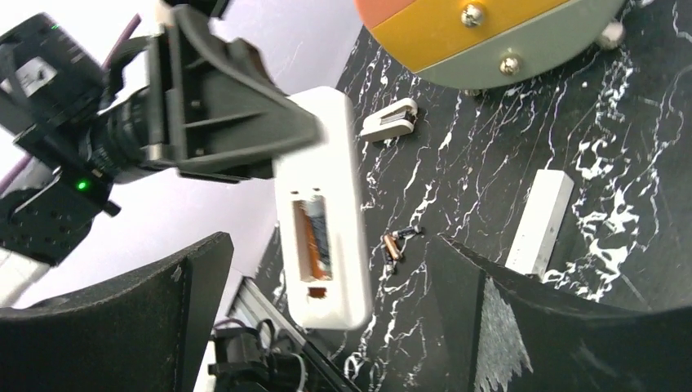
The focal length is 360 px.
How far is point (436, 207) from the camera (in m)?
0.458
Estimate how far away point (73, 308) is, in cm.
7.1
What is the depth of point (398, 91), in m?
0.620
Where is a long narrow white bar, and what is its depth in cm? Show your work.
Location: (551, 188)
Endpoints: (522, 215), (559, 228)
Span in pixels = √((559 - 522)² + (228 - 215)²) = 39 px
Real span ≈ 3.4 cm
Distance from the camera = focal length × real span / span in pixels = 360 × 3.4 / 39 = 31.4 cm
